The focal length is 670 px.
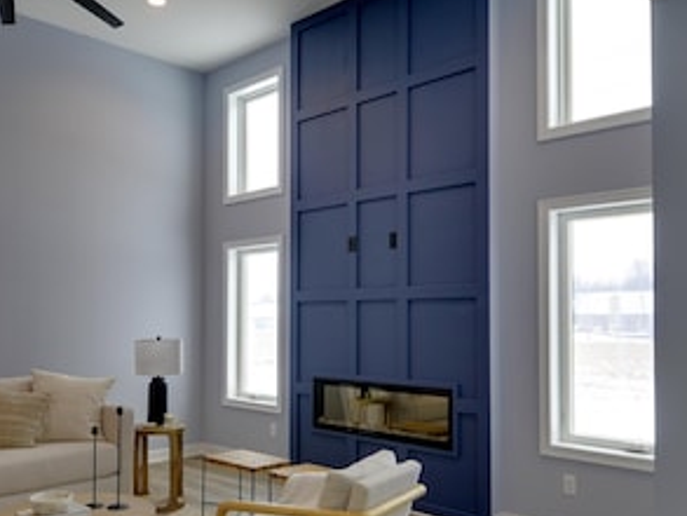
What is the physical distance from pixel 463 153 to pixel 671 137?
8.36 feet

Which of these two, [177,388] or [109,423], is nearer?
[109,423]

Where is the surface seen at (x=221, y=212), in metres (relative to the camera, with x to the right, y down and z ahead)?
(-1.28, -0.46, 6.79)

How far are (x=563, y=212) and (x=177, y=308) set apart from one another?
12.5 feet

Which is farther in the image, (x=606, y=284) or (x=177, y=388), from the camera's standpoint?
(x=177, y=388)

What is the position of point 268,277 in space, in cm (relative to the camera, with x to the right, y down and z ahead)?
(-77, 21, 662)

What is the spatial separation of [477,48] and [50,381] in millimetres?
3840

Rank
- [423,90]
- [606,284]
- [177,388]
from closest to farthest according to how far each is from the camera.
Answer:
1. [606,284]
2. [423,90]
3. [177,388]

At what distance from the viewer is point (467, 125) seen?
4.92 metres

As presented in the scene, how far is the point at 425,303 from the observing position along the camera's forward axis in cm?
505

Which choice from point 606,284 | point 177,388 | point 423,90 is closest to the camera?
point 606,284

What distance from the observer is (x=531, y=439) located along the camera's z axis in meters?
4.53

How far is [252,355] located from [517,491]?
118 inches

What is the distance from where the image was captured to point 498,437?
15.3 ft

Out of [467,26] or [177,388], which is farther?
[177,388]

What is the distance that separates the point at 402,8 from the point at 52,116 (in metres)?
3.09

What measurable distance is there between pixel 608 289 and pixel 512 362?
0.76m

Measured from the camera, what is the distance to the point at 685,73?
2.42 m

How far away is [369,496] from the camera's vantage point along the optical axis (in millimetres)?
2406

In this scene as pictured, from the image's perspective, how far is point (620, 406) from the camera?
4307 millimetres

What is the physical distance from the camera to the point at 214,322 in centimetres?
677

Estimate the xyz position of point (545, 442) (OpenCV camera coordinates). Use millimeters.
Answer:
(1283, 1208, 4469)

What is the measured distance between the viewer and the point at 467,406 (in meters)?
4.71
